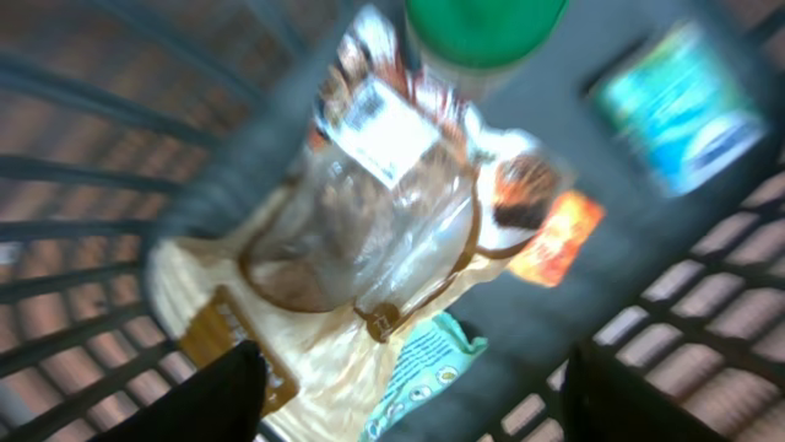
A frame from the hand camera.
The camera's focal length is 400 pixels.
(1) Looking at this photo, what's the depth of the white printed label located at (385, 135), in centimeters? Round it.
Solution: 22 cm
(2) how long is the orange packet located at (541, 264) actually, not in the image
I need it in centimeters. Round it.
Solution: 5 cm
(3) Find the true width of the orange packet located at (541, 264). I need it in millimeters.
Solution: 25 mm
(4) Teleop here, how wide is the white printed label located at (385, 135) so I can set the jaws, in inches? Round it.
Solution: 2 in
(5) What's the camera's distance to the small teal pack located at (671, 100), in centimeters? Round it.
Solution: 20 cm
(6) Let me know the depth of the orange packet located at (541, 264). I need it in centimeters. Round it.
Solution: 22 cm
